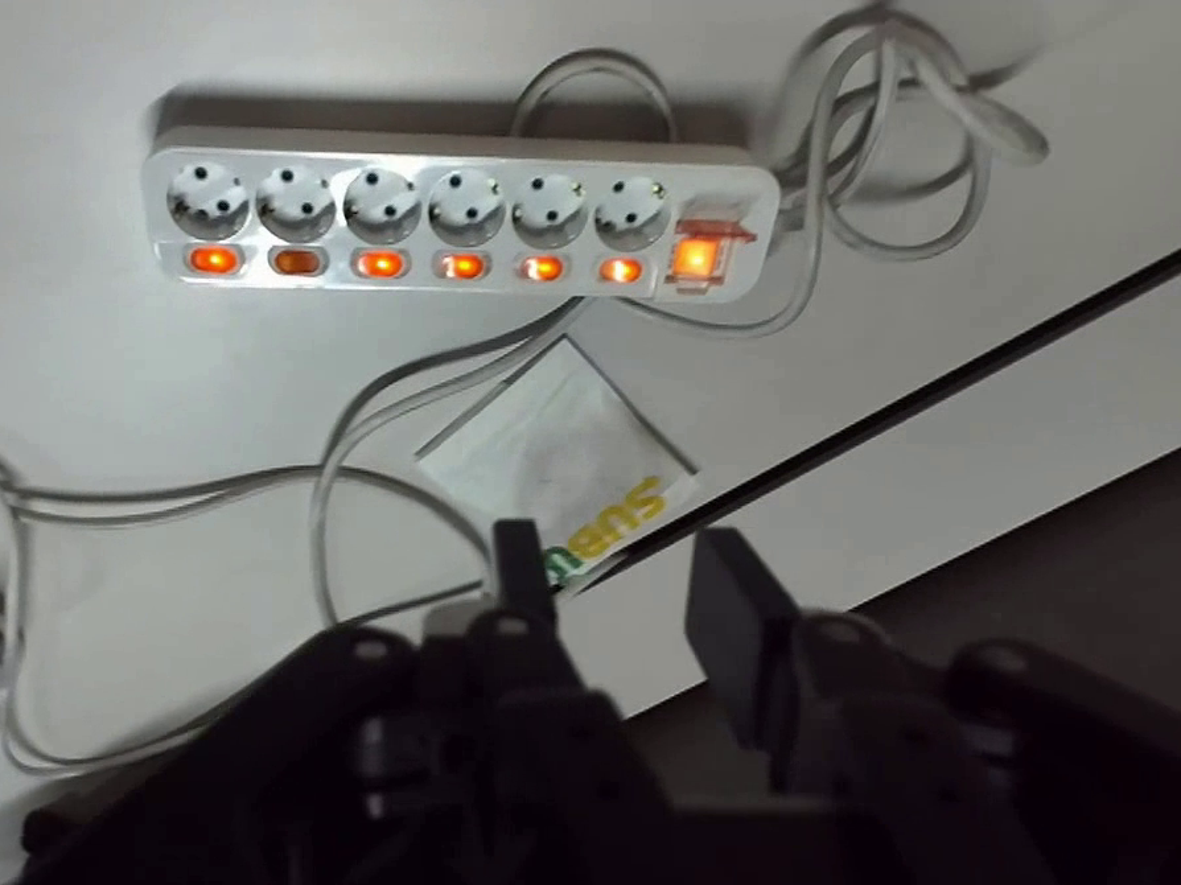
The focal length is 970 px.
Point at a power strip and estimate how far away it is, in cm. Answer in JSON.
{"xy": [286, 209], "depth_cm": 49.2}
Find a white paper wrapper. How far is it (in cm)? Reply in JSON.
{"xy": [550, 457], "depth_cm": 62.7}
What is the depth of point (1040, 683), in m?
0.116
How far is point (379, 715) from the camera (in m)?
0.112
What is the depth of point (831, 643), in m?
0.125
